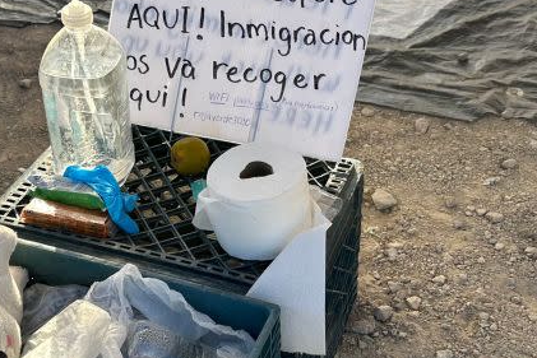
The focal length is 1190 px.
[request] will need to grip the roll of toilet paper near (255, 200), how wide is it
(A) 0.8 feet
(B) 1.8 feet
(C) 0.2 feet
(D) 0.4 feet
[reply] D
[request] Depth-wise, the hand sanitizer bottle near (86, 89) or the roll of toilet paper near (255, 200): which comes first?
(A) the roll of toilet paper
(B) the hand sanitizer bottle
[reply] A
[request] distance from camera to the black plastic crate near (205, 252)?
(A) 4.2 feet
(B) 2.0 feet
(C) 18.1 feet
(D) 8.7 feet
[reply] A
